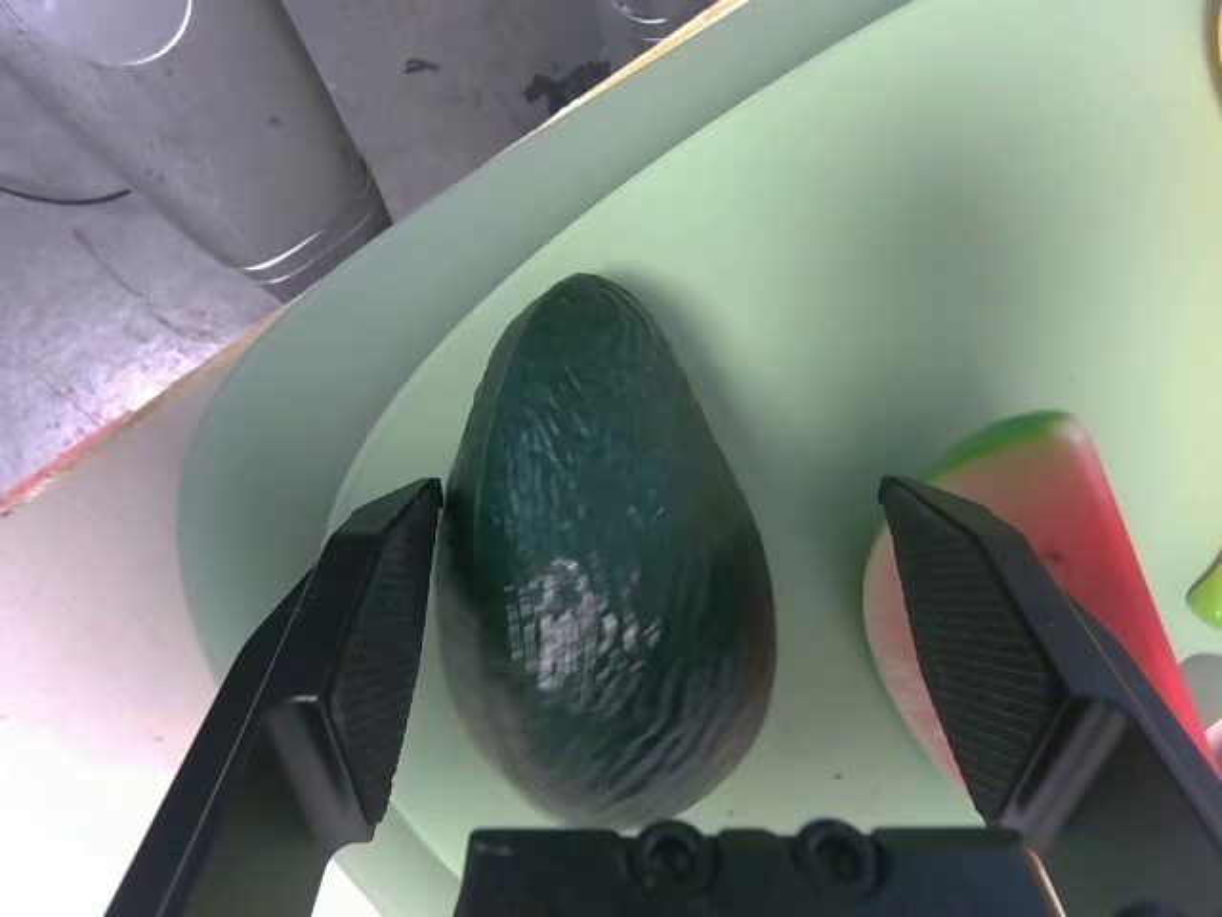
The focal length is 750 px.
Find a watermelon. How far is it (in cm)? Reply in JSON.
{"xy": [1033, 467], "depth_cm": 10.8}
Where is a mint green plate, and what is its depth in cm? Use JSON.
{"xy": [951, 230], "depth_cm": 17.6}
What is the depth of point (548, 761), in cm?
11.6
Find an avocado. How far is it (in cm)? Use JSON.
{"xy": [604, 587], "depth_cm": 11.0}
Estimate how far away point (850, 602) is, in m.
0.18
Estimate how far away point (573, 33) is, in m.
0.86
